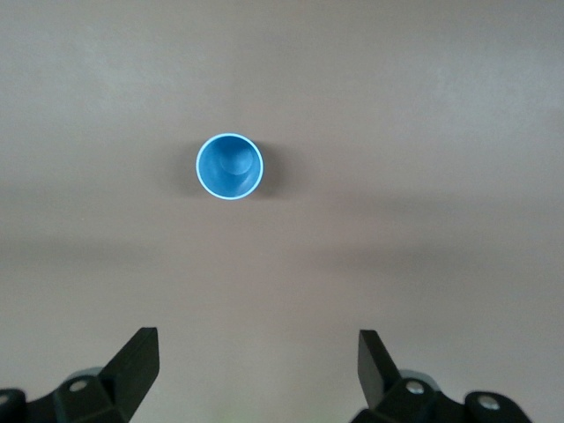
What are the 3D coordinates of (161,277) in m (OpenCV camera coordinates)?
(-0.196, 0.103, 0.545)

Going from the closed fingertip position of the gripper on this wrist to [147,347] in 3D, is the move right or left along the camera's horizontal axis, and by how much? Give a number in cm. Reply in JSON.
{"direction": "left", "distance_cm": 4.5}

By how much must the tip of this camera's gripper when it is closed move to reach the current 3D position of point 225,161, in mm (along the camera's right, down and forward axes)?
(-76, -135, 338)

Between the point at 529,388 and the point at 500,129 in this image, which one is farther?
the point at 529,388

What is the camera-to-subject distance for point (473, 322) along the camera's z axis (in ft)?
1.906

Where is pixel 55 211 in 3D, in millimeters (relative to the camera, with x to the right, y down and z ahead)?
(-347, -3, 512)

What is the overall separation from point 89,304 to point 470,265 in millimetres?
626

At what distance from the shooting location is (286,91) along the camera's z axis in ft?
1.572

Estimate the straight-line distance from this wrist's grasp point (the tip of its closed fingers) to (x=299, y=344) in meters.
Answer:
0.452

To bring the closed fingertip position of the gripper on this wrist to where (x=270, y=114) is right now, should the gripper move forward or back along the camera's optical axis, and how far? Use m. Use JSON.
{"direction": "forward", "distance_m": 0.323}

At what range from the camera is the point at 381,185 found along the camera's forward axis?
51.8 centimetres

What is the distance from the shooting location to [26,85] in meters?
0.466

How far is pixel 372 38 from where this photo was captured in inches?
18.29

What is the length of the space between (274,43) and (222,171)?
7.50 inches

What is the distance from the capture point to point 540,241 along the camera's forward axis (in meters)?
0.547

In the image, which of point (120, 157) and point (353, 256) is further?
point (353, 256)

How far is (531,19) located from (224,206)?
0.503 meters

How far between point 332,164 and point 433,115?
16.1cm

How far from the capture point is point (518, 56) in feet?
1.559

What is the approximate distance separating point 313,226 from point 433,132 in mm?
225

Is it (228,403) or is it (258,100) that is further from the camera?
(228,403)

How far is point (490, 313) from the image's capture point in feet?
1.894

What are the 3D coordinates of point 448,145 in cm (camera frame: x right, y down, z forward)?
(24.5, -10.0, 50.5)

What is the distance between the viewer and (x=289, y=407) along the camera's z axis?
0.616 metres

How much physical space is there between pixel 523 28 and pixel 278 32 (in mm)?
338
